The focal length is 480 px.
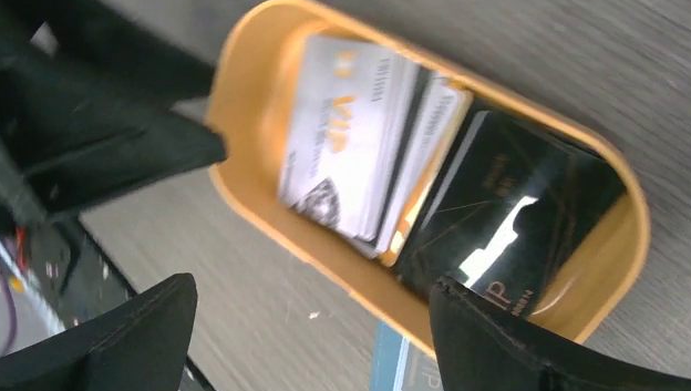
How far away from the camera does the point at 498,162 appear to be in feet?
0.624

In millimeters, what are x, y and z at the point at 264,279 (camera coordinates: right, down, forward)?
(-50, 52, 291)

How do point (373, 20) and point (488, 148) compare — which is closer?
point (488, 148)

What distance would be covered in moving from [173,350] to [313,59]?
0.151m

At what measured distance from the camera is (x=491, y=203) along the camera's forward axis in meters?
0.194

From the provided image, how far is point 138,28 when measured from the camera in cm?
23.5

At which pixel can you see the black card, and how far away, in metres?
[508, 222], 0.192 metres

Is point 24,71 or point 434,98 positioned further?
point 434,98

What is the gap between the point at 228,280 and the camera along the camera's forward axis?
1.009 ft

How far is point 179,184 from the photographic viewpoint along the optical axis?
12.48 inches

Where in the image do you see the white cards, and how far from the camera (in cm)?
[348,144], 22.2 cm

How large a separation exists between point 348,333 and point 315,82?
13.6 cm

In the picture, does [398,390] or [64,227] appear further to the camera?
[64,227]

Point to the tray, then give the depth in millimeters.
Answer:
(243,89), 241 millimeters

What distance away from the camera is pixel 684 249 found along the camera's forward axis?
18.1 cm

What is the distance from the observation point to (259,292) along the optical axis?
295mm

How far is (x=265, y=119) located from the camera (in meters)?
0.254

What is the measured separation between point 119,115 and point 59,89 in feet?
0.072

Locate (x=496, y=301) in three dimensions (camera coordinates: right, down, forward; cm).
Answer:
(6.2, 4.4, 19.8)

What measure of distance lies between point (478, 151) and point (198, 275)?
0.213 m
